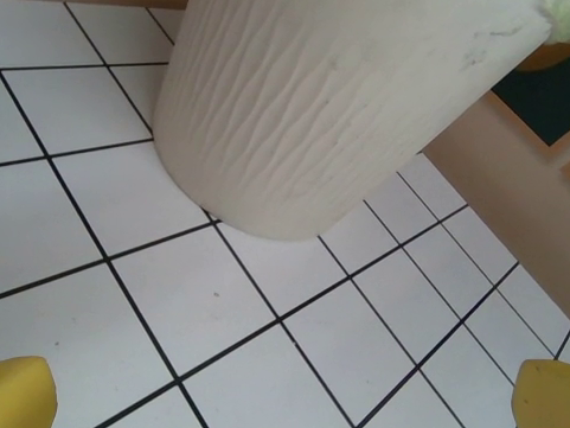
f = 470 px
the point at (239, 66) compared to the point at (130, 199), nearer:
the point at (239, 66)
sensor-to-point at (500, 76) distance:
31.8 centimetres
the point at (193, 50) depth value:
33.1 centimetres
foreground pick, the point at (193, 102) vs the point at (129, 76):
the point at (193, 102)
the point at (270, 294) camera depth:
39.0 centimetres
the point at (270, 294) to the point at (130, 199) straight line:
13.8 centimetres
